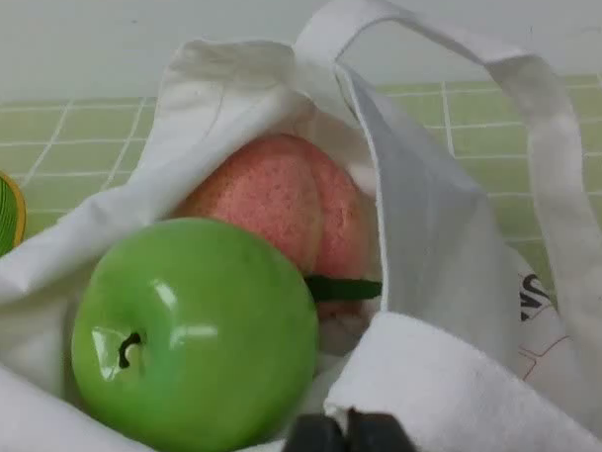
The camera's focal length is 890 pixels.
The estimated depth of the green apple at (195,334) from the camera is 0.274 m.
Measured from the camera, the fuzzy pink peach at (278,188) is 0.342 m away.
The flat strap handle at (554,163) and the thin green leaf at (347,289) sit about 0.095 m from each other.
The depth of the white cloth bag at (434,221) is 0.277 m.
